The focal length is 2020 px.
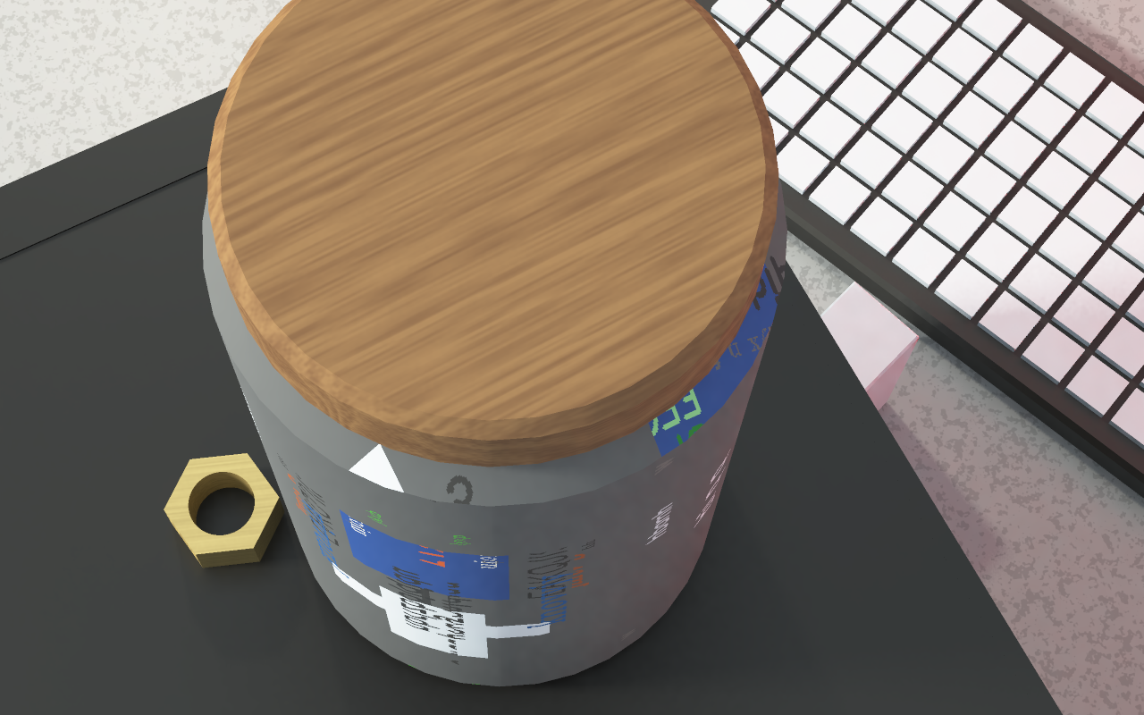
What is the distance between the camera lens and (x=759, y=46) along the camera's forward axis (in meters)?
0.760

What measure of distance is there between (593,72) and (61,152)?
51.9 centimetres

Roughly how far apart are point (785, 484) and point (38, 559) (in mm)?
148

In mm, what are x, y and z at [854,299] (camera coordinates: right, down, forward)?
(94, -19, 670)

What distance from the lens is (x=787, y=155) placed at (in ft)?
2.432

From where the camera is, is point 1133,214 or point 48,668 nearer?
point 48,668

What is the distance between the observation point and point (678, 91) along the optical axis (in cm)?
27.3

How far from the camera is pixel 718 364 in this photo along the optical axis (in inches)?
10.91

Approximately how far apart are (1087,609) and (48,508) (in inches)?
16.36

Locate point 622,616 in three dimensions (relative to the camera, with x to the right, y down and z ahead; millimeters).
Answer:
(9, 46, 357)

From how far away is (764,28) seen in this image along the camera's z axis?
76.0 cm

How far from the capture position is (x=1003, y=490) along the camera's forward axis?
715 mm

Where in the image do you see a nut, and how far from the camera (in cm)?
[214,479], 39.6 cm

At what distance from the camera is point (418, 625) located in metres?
0.347

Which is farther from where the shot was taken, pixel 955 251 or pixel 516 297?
pixel 955 251

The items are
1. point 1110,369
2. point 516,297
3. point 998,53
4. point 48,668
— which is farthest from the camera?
point 998,53

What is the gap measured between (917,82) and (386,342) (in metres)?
0.526

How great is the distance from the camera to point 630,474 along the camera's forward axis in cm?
27.5
